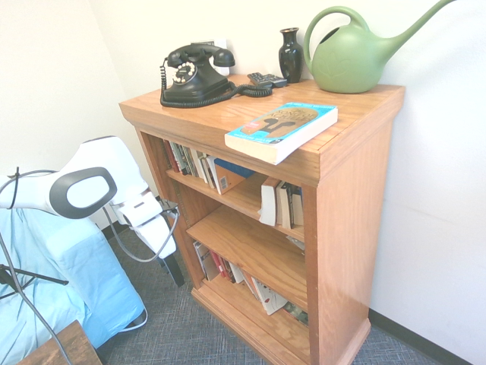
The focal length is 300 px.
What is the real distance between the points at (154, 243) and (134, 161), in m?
0.175
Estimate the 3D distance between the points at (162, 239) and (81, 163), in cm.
20.5
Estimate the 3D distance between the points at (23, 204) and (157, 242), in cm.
27.0
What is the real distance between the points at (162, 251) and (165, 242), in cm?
1.8
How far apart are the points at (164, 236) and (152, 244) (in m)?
0.027
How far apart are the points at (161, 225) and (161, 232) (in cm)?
1.3
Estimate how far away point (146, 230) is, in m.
0.575
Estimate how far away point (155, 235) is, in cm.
57.9
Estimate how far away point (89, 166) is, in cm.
55.7
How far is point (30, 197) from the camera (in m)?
0.585
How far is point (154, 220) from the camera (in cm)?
58.8
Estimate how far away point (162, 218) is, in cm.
59.3
